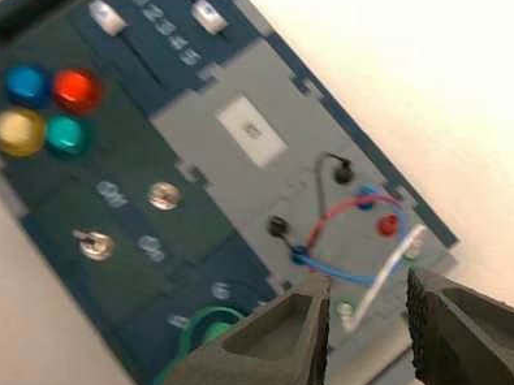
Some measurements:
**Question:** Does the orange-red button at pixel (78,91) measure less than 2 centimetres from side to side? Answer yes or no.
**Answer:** no

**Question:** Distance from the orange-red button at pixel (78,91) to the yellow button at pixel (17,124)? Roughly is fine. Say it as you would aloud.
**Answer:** five centimetres

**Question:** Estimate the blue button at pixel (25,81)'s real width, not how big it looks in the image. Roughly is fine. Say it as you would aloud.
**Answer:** three centimetres

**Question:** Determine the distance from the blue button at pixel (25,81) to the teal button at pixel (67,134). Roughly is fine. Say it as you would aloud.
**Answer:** five centimetres

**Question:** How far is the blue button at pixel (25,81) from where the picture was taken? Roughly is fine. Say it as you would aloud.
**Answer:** thirty-eight centimetres

